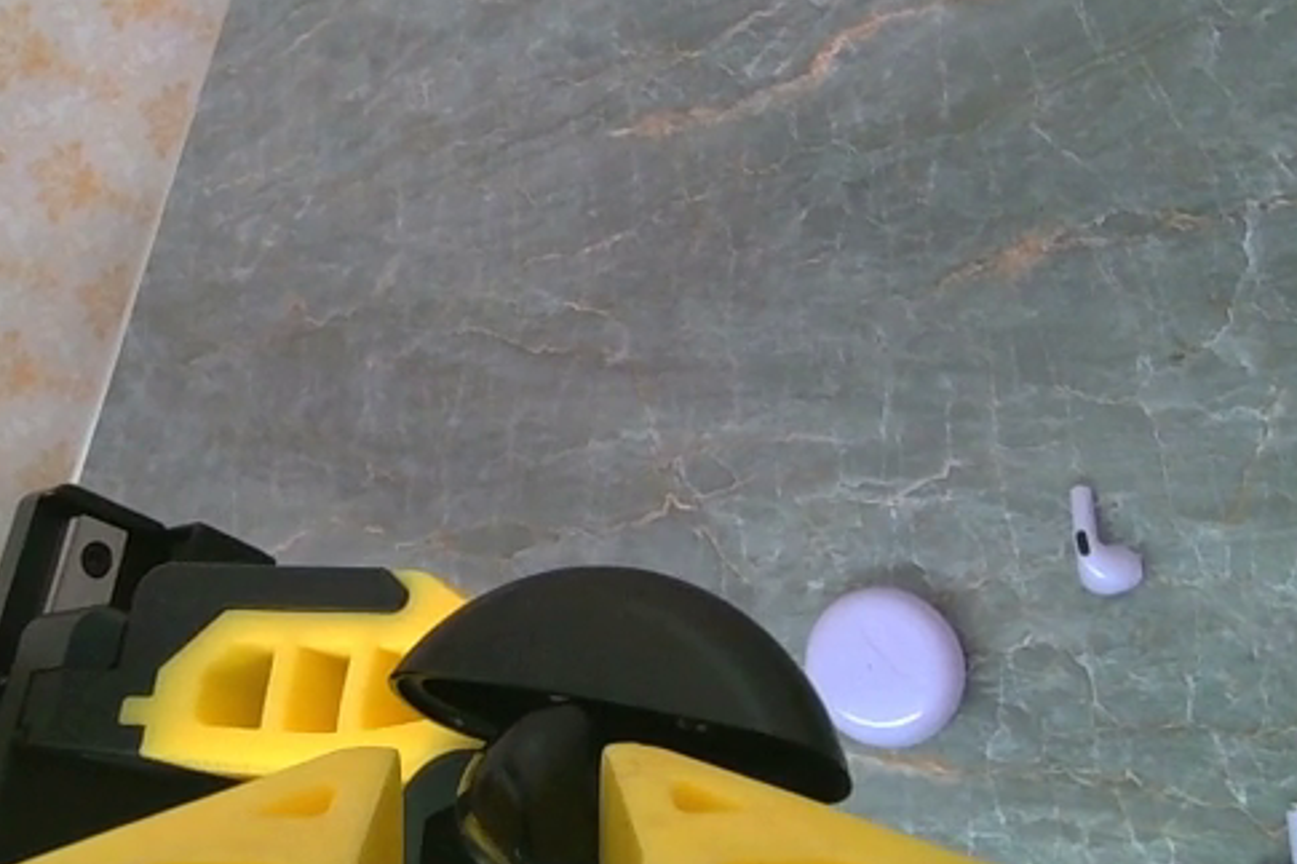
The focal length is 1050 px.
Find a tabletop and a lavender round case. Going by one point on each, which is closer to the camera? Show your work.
Tabletop: pixel (755, 86), depth ~ 42.1 cm
Lavender round case: pixel (883, 662), depth ~ 32.5 cm
Depths: 32.5 < 42.1
Closer to the camera: lavender round case
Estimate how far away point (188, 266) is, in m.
0.672
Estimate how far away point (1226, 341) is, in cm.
30.0
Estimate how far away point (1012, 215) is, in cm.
34.6
